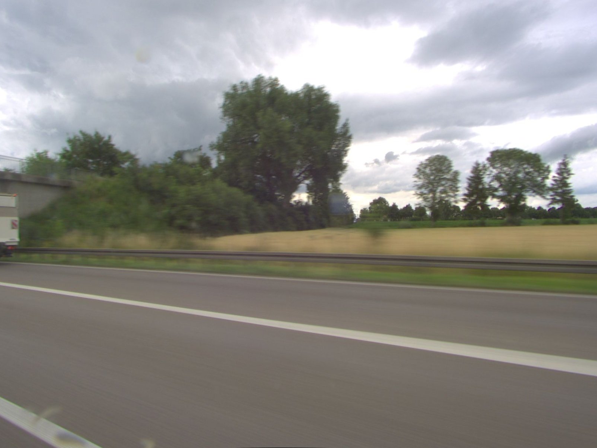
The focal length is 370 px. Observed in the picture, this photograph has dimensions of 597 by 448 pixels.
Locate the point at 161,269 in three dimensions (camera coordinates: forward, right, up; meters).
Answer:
(14.46, -5.54, -1.76)

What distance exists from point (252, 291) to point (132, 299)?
2.83 m

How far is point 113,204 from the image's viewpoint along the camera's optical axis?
33721 mm

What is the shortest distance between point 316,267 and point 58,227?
2128cm

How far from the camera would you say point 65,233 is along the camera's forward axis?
2499cm

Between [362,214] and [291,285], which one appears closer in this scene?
[291,285]

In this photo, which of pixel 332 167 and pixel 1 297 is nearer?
pixel 1 297

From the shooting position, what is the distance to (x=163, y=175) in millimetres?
37050

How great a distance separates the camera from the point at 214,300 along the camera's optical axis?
8.03m

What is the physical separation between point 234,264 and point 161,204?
1019 inches

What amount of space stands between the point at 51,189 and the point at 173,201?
433 inches

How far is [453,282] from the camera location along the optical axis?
10.4m

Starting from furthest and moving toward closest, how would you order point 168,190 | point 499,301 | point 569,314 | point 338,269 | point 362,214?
point 168,190 → point 362,214 → point 338,269 → point 499,301 → point 569,314

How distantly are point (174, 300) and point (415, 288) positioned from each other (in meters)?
6.02

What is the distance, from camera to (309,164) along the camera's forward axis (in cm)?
7202

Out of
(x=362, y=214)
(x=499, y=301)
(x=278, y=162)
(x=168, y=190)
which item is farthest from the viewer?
(x=278, y=162)

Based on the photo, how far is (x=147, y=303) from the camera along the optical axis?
755cm

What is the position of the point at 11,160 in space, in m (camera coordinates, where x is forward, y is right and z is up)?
(29.13, -23.73, 5.04)

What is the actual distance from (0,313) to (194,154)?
73583 millimetres

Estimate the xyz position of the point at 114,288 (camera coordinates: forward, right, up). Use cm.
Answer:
(977, -506, -168)

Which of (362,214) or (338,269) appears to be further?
(362,214)

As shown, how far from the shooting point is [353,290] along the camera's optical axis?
9.50 m

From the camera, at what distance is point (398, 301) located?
8001mm
